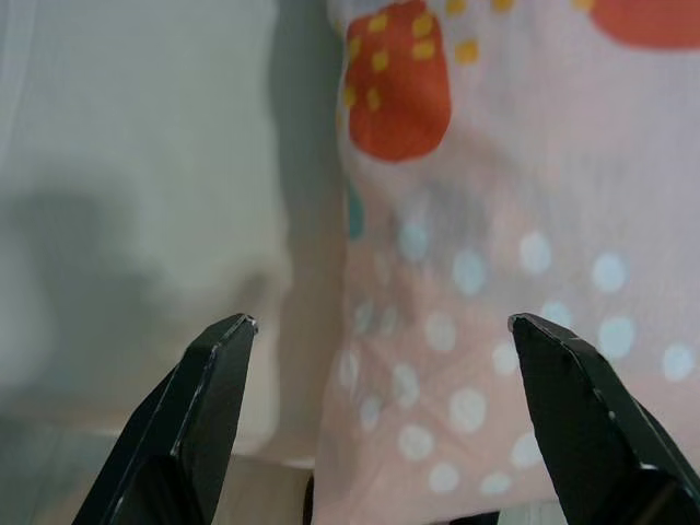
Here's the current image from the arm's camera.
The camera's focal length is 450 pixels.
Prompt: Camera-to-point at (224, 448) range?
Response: The camera is 9cm from the point at (224, 448).

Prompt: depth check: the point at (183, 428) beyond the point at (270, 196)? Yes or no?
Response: No

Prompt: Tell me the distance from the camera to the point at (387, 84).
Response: 19cm from the camera.

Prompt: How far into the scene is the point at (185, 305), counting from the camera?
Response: Its depth is about 27cm.

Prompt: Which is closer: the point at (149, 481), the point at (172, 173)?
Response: The point at (149, 481) is closest.

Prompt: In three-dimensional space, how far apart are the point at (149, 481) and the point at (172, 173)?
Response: Around 25cm.

